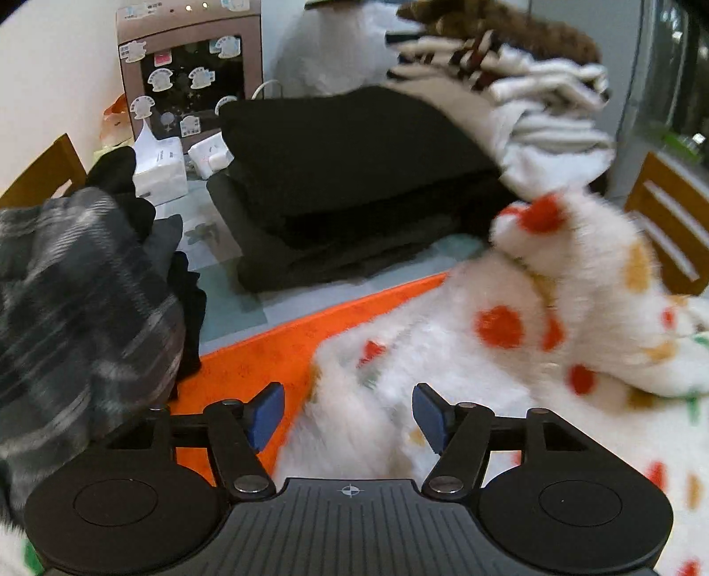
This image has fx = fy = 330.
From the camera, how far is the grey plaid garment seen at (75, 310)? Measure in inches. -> around 4 in
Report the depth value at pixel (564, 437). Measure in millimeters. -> around 75 mm
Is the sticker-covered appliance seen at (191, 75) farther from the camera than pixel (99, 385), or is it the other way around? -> the sticker-covered appliance seen at (191, 75)
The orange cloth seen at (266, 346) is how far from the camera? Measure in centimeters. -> around 25 cm
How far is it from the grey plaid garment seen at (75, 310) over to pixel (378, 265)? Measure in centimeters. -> around 24 cm
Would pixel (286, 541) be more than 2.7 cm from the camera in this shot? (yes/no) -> yes
